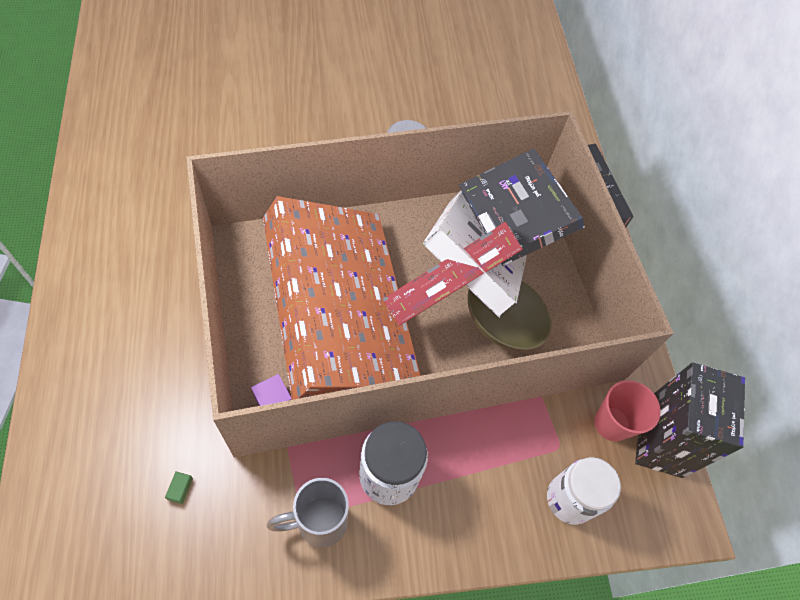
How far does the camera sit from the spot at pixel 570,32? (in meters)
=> 1.741 m
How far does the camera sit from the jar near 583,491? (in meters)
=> 0.824 m
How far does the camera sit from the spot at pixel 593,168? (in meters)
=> 0.996 m
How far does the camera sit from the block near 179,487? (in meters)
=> 0.870 m
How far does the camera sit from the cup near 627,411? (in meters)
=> 0.979 m
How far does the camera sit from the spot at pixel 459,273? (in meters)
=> 0.890 m
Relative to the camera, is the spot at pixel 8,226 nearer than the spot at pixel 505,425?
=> no
